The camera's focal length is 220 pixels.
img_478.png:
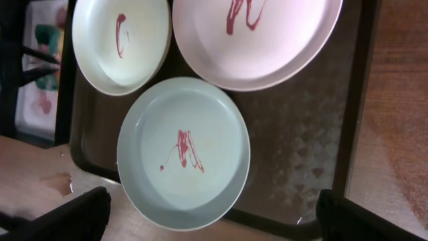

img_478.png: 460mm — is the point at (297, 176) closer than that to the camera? Yes.
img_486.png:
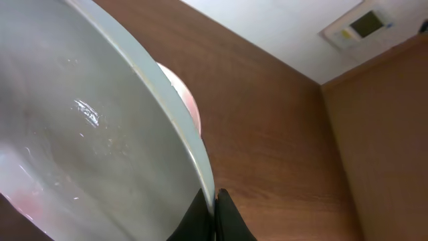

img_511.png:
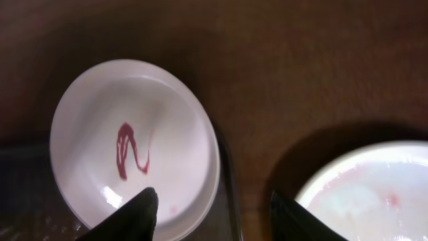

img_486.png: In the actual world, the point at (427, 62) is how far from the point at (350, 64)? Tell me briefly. Roughly 184mm in a straight line.
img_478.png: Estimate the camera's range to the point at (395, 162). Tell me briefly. It's about 209mm away.
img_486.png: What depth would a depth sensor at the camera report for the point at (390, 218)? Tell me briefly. Estimated at 557mm.
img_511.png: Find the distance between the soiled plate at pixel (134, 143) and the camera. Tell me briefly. 231mm or so.
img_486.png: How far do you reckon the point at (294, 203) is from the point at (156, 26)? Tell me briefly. About 461mm.
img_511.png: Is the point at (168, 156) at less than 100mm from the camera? No.
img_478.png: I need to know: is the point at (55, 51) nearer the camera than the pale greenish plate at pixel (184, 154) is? No.
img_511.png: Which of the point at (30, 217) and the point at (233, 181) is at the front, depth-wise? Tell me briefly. The point at (233, 181) is closest.
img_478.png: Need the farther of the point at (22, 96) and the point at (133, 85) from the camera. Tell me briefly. Farther: the point at (22, 96)
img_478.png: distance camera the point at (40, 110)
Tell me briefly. The point at (40, 110) sits about 411mm away.
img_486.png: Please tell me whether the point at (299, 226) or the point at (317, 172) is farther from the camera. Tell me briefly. I think the point at (317, 172).
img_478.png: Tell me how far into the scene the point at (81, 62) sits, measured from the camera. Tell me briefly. Looks like 350mm.
